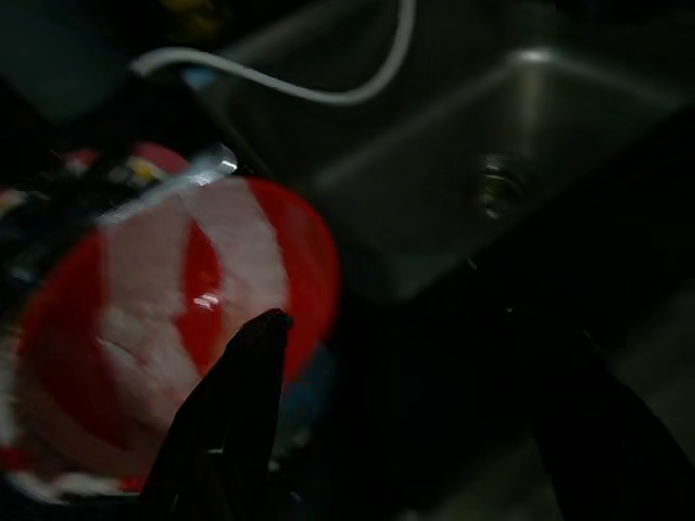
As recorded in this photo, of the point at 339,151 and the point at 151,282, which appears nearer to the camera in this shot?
the point at 151,282

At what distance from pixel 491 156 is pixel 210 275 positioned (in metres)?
0.490

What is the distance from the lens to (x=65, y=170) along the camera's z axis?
0.325m

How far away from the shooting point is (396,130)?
0.626 meters

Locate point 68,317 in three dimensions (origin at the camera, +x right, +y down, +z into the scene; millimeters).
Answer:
(-124, 26, 193)

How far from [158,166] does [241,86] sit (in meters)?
0.202

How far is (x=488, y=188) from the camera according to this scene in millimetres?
572

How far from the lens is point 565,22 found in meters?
0.601

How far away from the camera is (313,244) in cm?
16.9

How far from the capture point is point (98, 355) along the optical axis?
0.647ft

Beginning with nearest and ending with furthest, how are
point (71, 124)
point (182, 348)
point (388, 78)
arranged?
point (182, 348) → point (71, 124) → point (388, 78)

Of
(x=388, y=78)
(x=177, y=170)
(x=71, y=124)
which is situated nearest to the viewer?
(x=177, y=170)

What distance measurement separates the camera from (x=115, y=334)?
7.89 inches

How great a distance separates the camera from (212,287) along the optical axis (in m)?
0.207

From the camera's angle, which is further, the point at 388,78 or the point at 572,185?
the point at 388,78

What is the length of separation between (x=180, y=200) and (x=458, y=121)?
520 mm

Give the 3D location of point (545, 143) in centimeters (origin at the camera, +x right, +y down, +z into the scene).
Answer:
(26.3, -15.6, 59.7)

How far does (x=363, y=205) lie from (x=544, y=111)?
292 mm

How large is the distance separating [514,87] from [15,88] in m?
0.605

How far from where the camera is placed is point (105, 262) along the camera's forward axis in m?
0.207

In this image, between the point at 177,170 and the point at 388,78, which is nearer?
the point at 177,170

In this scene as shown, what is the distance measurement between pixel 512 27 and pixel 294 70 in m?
0.331

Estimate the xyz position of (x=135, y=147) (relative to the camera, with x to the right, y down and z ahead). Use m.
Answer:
(-0.161, -0.083, 0.327)
